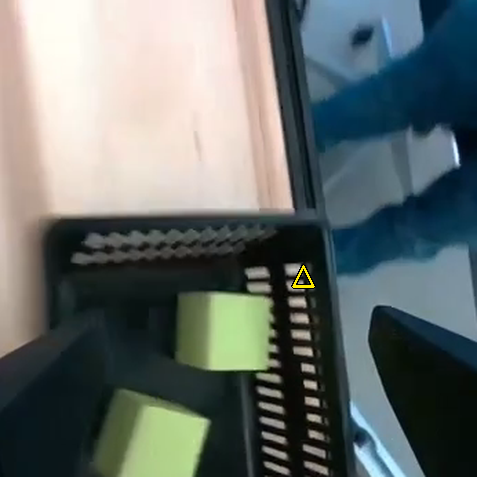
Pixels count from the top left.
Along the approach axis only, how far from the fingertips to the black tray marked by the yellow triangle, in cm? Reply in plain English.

7.4cm ahead.

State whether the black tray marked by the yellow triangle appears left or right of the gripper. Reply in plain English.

I'm going with right.

